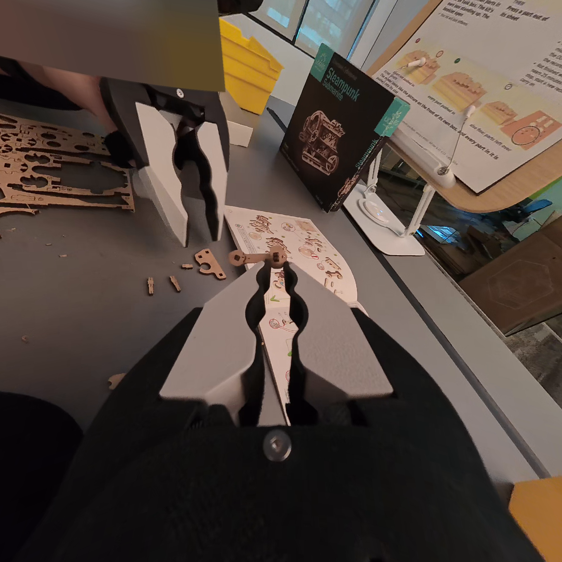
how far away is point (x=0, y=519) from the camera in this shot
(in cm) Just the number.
8.7

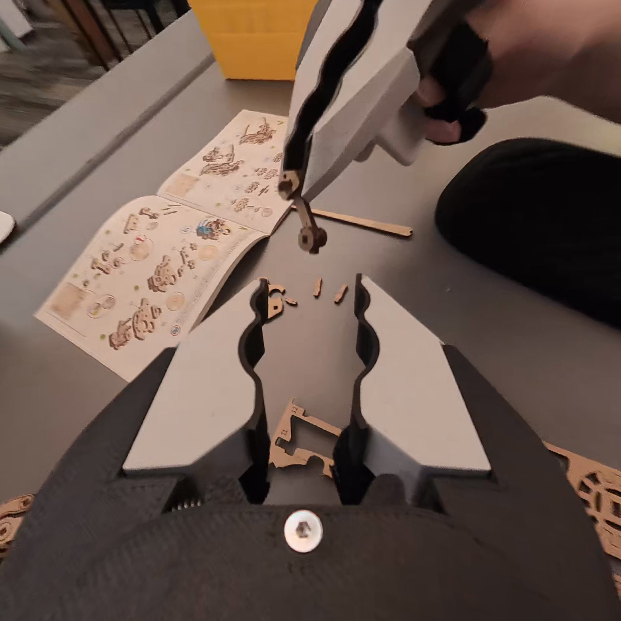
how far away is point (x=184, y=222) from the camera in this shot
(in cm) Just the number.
27.3

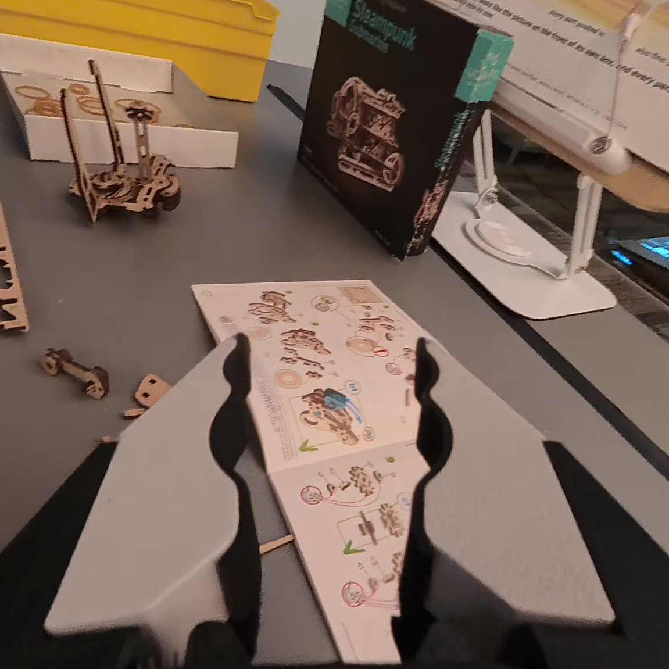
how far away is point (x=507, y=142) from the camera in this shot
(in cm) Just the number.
362.1

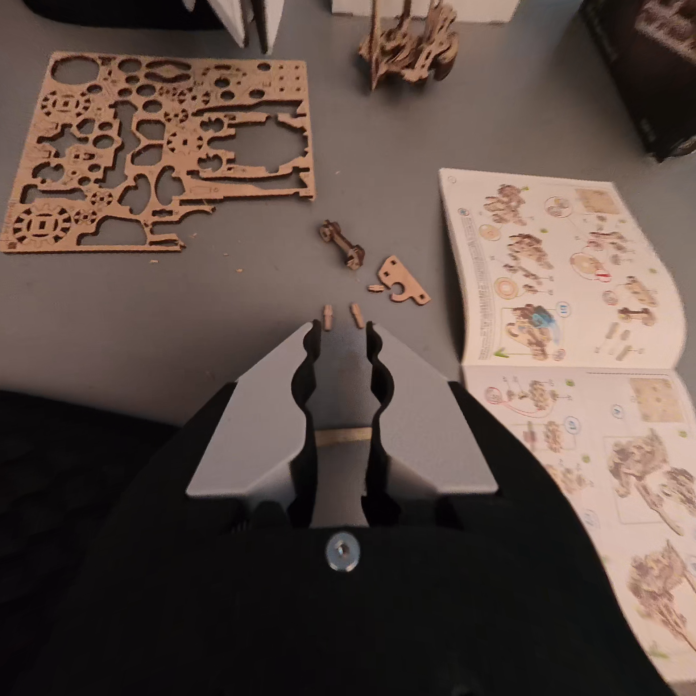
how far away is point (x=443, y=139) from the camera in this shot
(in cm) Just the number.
22.7

